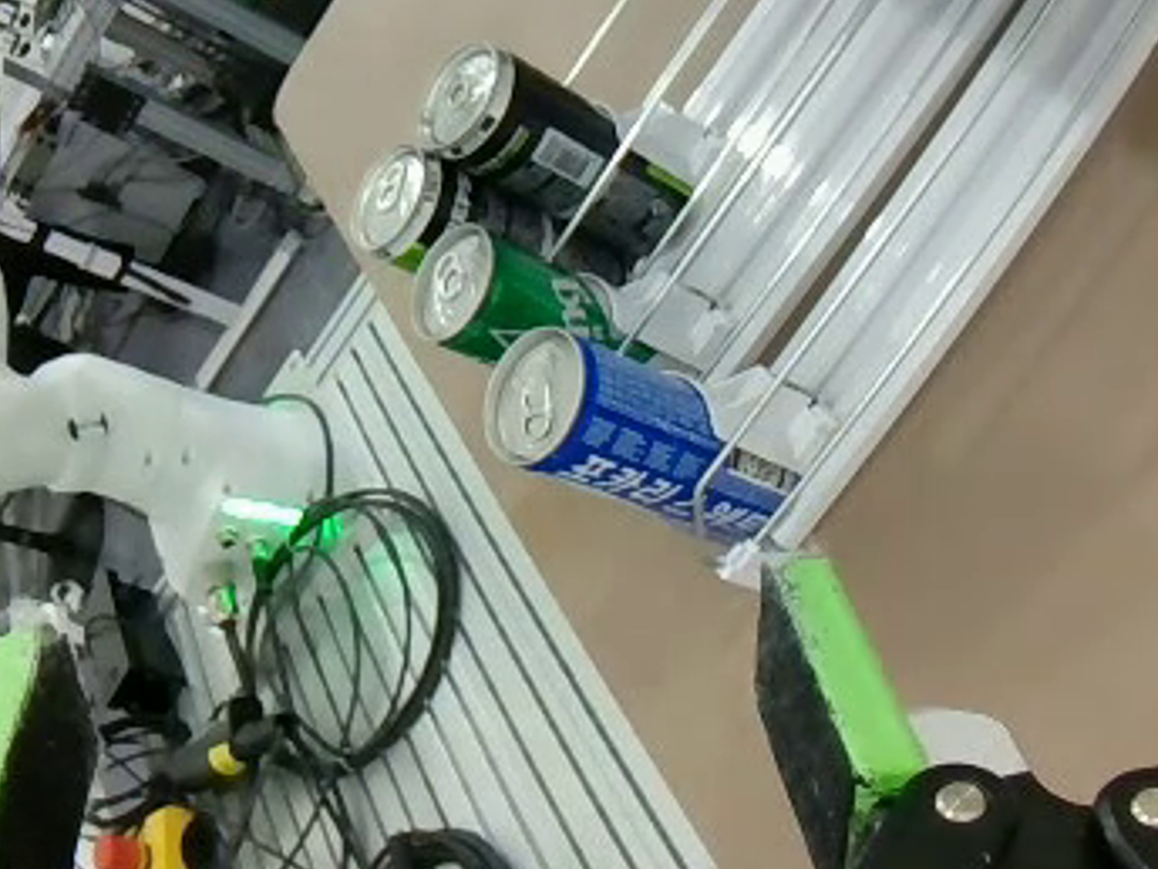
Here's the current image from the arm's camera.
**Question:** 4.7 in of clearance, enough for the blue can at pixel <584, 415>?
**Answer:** Yep.

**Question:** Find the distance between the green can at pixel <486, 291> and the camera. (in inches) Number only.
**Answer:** 18.9

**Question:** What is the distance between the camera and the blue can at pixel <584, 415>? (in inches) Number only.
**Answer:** 16.5

